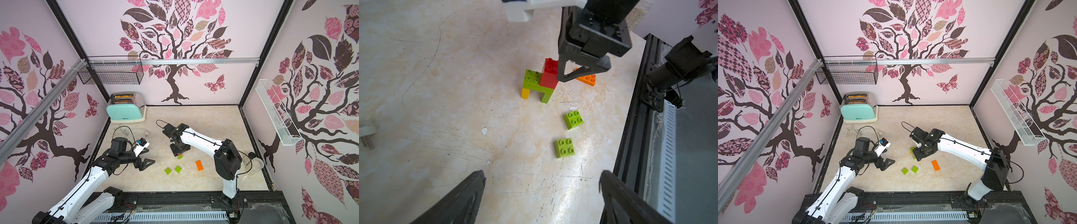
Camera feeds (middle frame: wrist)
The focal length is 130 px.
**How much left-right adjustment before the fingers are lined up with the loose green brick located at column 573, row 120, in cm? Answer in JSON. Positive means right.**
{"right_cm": 7.4}

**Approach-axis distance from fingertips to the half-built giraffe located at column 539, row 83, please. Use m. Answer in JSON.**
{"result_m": 0.178}

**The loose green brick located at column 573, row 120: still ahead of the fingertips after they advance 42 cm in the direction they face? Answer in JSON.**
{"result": false}

